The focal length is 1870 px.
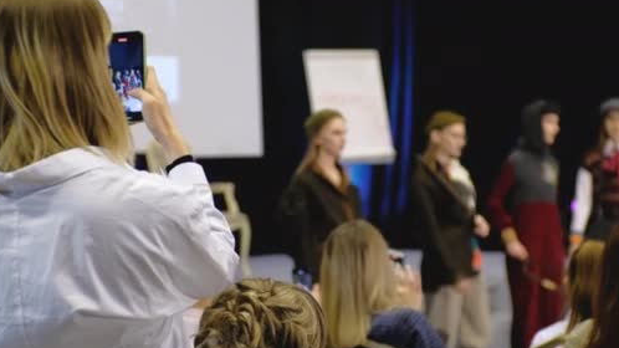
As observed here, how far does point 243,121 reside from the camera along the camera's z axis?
9928mm

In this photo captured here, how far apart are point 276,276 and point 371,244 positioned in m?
6.28

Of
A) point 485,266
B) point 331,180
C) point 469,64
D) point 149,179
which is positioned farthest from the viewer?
point 469,64

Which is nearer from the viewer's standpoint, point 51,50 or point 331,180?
point 51,50

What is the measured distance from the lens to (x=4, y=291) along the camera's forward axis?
2097 millimetres

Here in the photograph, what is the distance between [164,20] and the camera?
30.2 feet

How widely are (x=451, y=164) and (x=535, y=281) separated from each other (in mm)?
773

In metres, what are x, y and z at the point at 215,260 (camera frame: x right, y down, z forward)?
(-0.11, 0.10, 2.10)

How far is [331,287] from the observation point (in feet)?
15.5

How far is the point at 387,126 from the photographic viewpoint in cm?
1173

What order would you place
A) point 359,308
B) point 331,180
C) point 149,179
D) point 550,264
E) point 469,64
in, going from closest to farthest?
point 149,179, point 359,308, point 331,180, point 550,264, point 469,64

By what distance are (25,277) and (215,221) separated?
0.74ft

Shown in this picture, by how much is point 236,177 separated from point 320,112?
18.6 ft

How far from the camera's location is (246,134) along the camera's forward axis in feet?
32.7

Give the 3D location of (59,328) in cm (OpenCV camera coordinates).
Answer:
(-28, 17, 206)

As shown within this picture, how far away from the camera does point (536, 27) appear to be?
46.8 ft

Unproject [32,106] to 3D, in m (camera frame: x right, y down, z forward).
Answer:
(-0.31, -0.08, 2.07)

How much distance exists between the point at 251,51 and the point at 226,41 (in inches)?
9.3

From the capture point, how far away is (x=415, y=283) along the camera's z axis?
5.39 meters

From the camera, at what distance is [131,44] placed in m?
2.39

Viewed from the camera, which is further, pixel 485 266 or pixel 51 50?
pixel 485 266

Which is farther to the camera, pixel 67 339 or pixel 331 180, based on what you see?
pixel 331 180

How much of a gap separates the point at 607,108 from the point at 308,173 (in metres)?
2.20
